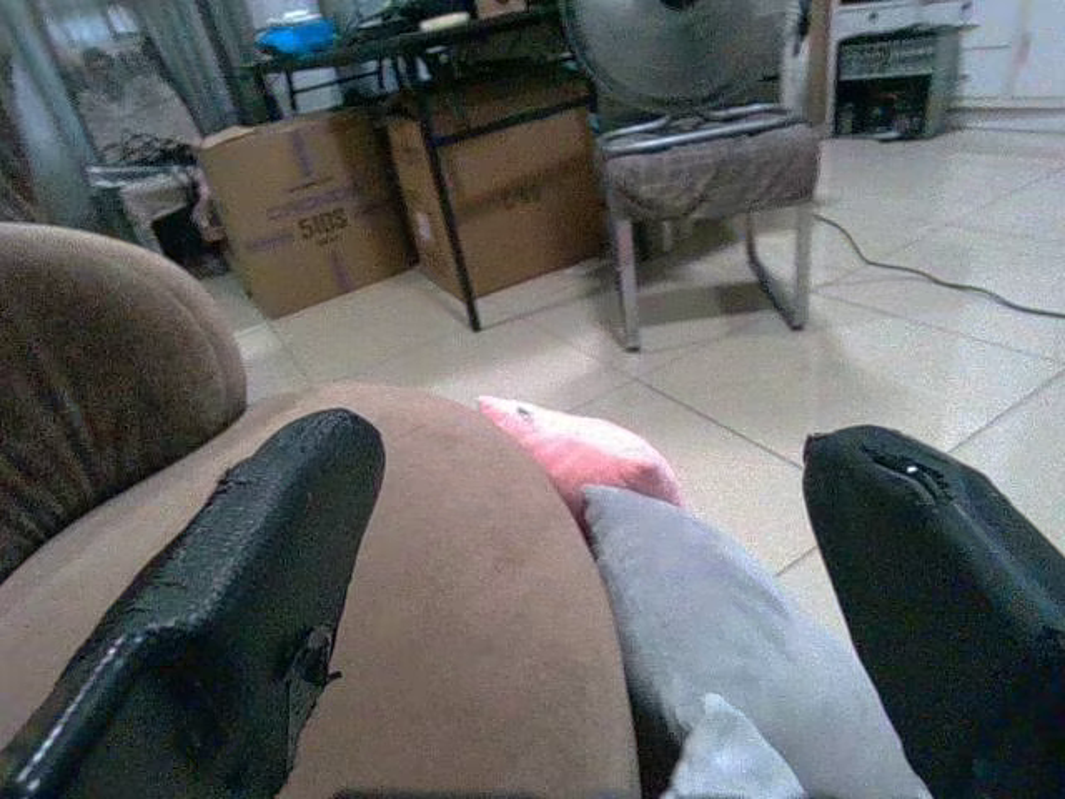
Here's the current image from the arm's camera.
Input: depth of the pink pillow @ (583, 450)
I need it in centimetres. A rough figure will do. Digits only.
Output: 69
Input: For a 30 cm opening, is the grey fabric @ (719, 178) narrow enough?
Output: Yes.
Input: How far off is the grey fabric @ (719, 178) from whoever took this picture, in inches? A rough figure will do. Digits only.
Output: 51
